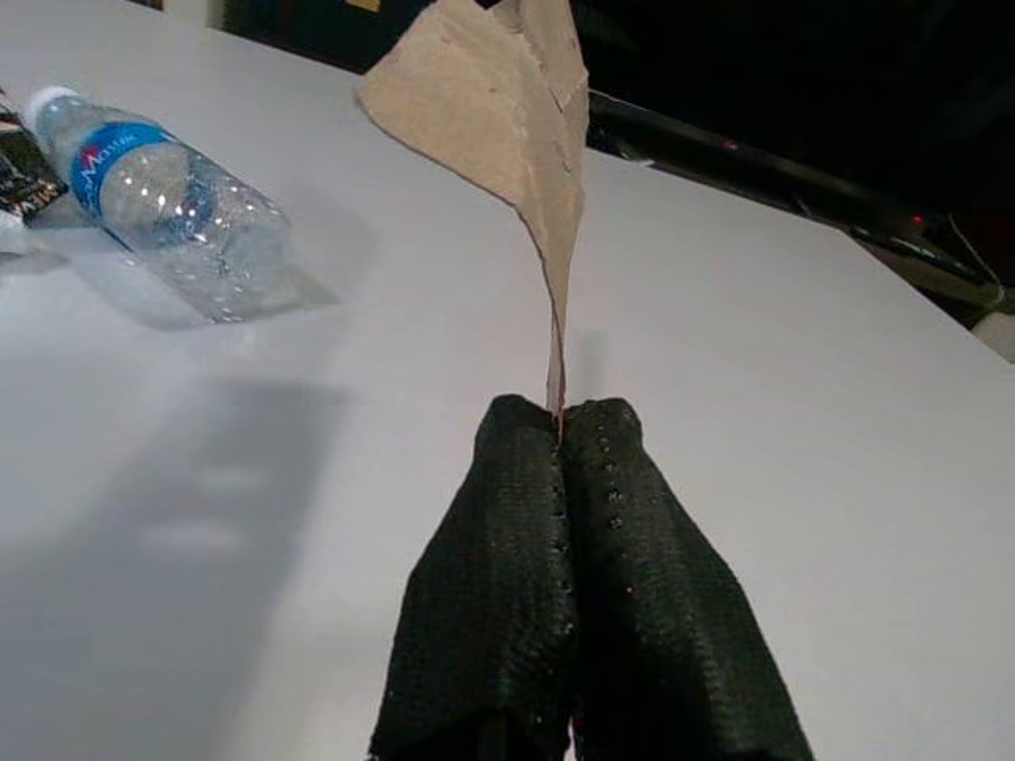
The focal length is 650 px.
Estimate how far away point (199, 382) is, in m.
0.23
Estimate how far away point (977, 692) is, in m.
0.23
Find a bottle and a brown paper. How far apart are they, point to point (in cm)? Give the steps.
Bottle: pixel (199, 225), depth ≈ 25.1 cm
Brown paper: pixel (481, 87), depth ≈ 11.0 cm
Difference in the image plane ≈ 11.6 cm
Depth difference = 25.1 - 11.0 = 14.1 cm
Straight-line distance = √(difference in the image plane² + depth difference²) = √(11.6² + 14.1²) = 18.3 cm
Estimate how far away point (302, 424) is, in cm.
23.0
